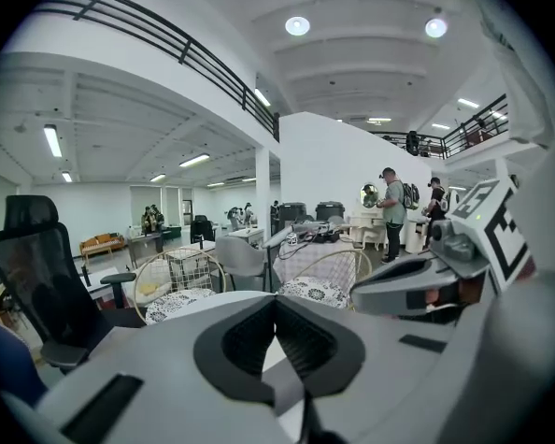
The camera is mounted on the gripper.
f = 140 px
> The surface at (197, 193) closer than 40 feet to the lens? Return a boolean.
true
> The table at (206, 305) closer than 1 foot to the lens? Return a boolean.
false
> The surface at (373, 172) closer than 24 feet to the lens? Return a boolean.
true
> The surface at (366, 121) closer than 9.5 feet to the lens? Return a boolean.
false
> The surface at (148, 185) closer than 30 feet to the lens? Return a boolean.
true
